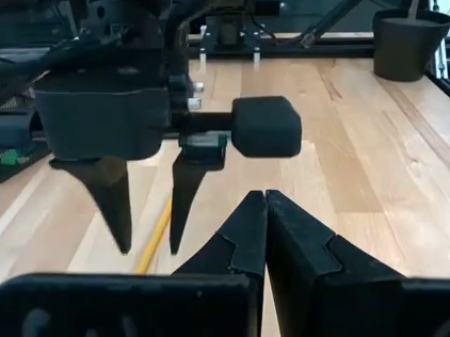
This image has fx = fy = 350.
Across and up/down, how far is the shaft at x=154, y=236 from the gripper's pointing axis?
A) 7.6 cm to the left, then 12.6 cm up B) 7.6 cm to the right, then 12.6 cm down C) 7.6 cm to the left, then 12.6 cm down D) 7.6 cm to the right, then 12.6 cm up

C)

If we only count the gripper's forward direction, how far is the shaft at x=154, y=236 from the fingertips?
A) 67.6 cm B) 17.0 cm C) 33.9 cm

B)

